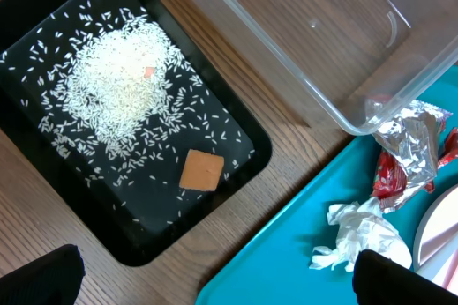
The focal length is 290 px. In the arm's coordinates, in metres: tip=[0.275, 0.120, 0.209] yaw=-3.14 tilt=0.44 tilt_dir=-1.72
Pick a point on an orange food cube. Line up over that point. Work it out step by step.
Orange food cube: pixel (203, 167)
Where the gripper would land: (203, 188)
Gap right in the image ≈ 0.000 m
Gap up in the image ≈ 0.020 m
Image right, in the arm's axes = (cos(yaw), sin(yaw)) = (cos(-3.14), sin(-3.14)) = (-1.000, -0.002)
Image up, in the arm's axes = (-sin(yaw), cos(yaw)) = (0.002, -1.000)
Move = gap right * image right + gap up * image up = 0.000 * (-1.000, -0.002) + 0.020 * (0.002, -1.000) = (0.000, -0.020) m
Target = tip + move = (0.275, 0.120) + (0.000, -0.020) = (0.275, 0.100) m
Length of the move = sqrt(0.000^2 + (-0.020)^2) = 0.02000 m
Already lined up (within 0.02 m)? 0.02000 >= 0.02, so no
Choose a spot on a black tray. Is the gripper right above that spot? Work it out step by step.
Black tray: pixel (1, 26)
Where the gripper would land: (203, 188)
Gap right in the image ≈ -0.194 m
Gap up in the image ≈ 0.152 m
Image right, in the arm's axes = (cos(yaw), sin(yaw)) = (cos(-3.14), sin(-3.14)) = (-1.000, -0.002)
Image up, in the arm's axes = (-sin(yaw), cos(yaw)) = (0.002, -1.000)
Move = gap right * image right + gap up * image up = -0.194 * (-1.000, -0.002) + 0.152 * (0.002, -1.000) = (0.194, -0.152) m
Target = tip + move = (0.275, 0.120) + (0.194, -0.152) = (0.469, -0.032) m
Length of the move = sqrt(0.194^2 + (-0.152)^2) = 0.246 m
Lined up (within 0.02 m)? 0.246 >= 0.02, so no
